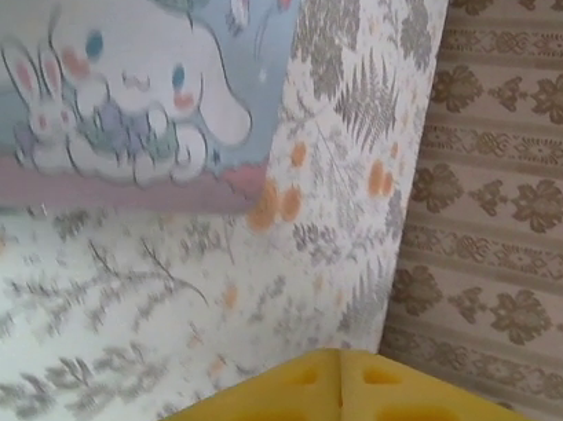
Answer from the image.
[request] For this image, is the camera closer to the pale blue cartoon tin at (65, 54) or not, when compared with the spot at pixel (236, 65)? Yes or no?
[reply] yes
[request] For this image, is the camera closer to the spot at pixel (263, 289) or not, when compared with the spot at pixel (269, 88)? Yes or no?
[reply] no
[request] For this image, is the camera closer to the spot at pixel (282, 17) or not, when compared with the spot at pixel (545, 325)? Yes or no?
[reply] yes
